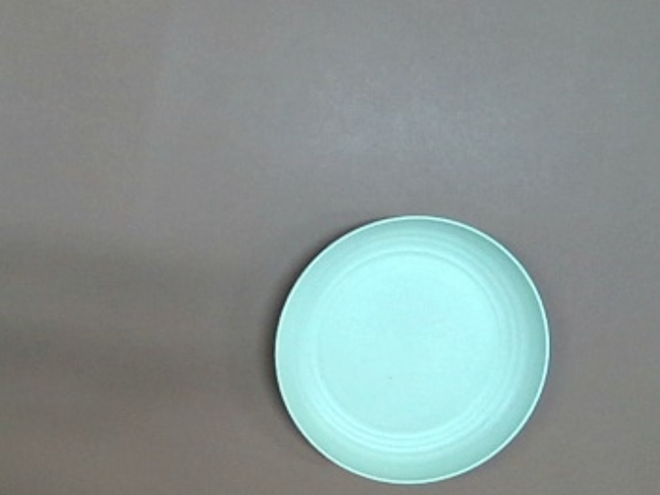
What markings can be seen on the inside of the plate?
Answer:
It has faint concentric rings around its flat center.
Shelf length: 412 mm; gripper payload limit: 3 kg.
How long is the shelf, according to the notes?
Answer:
412 mm
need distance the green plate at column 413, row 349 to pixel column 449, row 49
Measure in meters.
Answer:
0.246
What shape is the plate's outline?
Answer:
Round, like a circle
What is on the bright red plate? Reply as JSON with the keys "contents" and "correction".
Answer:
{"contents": "nothing", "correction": "The plate is pale mint green, not bright red."}
